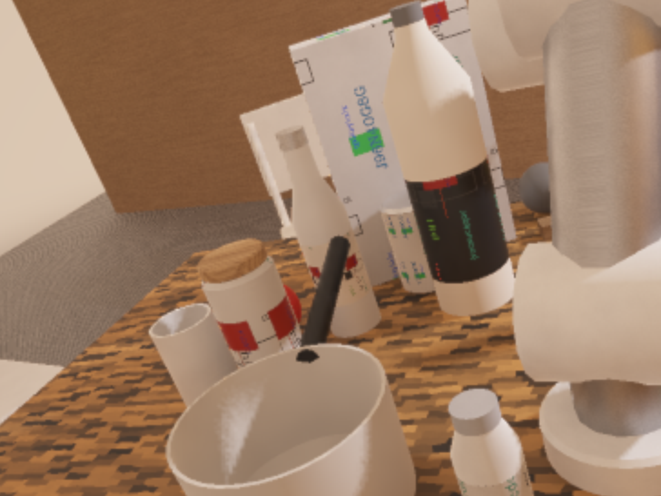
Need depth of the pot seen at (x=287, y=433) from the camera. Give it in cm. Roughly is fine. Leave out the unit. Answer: 62
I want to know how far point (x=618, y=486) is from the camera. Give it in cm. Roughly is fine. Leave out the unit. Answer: 44
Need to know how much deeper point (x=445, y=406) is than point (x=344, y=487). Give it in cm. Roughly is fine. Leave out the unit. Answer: 16
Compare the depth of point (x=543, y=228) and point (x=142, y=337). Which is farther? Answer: point (x=142, y=337)
